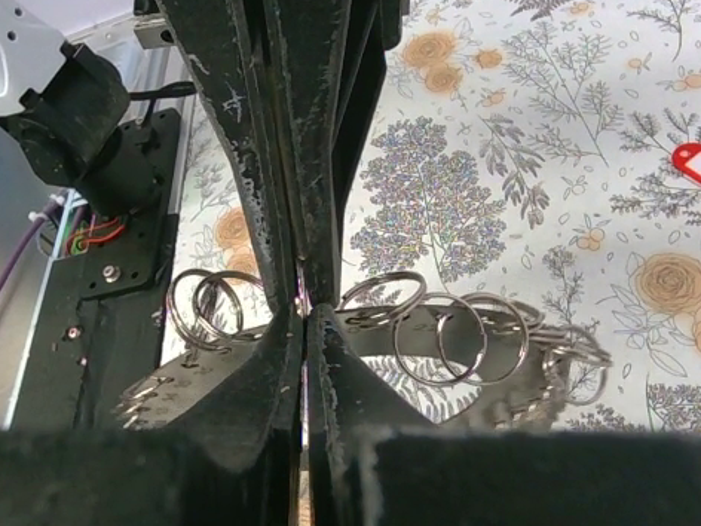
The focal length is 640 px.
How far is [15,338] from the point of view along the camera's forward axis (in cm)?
51.6

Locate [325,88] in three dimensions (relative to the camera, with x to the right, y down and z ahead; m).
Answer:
(-0.005, -0.037, 0.133)

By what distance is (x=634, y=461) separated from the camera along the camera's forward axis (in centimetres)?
3.4

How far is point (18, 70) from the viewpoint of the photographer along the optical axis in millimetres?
406

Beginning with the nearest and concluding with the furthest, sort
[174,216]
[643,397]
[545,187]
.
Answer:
[643,397]
[545,187]
[174,216]

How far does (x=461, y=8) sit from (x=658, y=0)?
154 millimetres

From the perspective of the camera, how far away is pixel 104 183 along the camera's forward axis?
0.504m

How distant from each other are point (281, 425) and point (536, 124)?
0.426m

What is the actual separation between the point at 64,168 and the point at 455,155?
289 mm

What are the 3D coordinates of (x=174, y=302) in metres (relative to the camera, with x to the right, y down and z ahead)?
(-0.129, 0.029, 0.465)

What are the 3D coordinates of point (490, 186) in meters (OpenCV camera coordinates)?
(0.096, -0.053, 0.448)

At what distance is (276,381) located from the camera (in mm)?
96

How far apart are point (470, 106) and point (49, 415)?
389 mm

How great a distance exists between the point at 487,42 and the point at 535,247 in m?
0.203

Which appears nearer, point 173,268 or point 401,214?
point 401,214

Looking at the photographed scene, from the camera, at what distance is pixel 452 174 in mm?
464

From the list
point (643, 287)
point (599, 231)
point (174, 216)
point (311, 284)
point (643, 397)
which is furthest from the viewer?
point (174, 216)

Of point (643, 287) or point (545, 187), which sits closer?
point (643, 287)

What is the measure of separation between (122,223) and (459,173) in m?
0.283

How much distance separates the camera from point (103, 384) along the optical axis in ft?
1.513

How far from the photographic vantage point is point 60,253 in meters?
0.552

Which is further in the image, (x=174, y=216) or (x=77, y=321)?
(x=174, y=216)

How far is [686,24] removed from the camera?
46.8 centimetres
